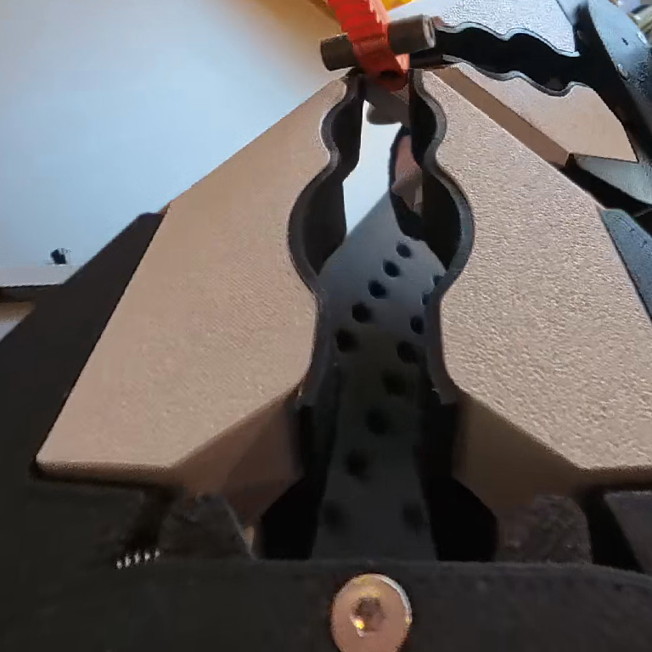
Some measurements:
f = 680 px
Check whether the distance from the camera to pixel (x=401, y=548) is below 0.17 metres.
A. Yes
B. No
B. No
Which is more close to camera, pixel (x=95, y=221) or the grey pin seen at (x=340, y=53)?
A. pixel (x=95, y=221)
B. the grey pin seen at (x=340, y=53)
B. the grey pin seen at (x=340, y=53)
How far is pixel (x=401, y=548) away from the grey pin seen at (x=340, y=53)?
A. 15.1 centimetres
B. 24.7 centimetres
A. 15.1 centimetres
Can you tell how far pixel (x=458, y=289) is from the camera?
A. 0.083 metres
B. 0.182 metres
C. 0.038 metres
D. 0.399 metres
A. 0.083 metres
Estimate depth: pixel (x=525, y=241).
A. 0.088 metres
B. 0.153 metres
A. 0.088 metres
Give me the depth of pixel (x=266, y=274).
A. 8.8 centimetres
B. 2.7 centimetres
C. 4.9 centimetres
A. 8.8 centimetres
